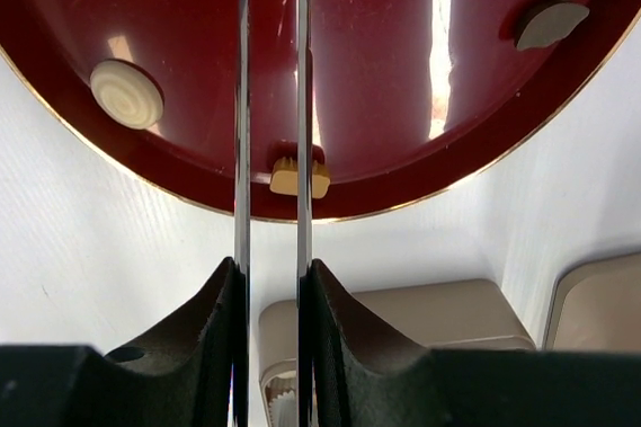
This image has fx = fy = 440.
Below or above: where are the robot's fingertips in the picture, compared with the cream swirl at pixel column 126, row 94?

below

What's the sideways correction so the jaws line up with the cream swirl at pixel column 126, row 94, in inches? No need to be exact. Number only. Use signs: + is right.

-3

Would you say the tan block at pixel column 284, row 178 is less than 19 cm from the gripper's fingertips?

yep

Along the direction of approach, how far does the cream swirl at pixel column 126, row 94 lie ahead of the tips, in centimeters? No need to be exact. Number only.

10

